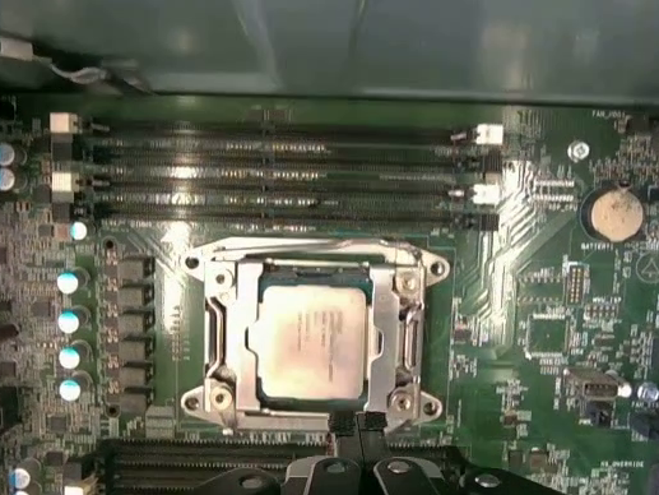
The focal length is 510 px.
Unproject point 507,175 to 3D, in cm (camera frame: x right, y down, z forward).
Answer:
(6.8, -2.7, 19.2)

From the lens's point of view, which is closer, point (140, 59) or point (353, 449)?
point (353, 449)

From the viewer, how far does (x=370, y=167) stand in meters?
0.189

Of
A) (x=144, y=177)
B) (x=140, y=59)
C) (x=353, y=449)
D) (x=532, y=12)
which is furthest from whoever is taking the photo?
(x=144, y=177)

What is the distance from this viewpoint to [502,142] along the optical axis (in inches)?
7.53

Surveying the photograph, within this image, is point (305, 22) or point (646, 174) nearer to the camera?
point (305, 22)

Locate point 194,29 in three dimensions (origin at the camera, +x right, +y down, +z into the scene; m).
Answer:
(-0.035, -0.056, 0.128)

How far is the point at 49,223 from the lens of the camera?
19.1cm

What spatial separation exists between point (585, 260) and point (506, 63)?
0.093 m

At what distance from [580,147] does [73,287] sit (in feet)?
0.645

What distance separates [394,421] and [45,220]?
154 millimetres

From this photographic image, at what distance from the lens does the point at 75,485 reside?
183 mm

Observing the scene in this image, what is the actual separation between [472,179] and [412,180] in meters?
0.022

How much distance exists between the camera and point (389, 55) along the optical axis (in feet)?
0.450

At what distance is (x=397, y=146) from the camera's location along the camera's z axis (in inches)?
7.42

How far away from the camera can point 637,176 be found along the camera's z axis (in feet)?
0.635

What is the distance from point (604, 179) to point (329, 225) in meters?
0.107

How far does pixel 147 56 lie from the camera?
0.519 feet

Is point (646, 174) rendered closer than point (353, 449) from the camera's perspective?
No

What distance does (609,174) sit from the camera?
0.634 feet

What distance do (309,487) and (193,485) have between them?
0.388 feet

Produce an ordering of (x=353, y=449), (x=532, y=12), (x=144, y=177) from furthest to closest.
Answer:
(x=144, y=177)
(x=353, y=449)
(x=532, y=12)

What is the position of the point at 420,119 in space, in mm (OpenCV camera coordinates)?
(34, -48, 188)
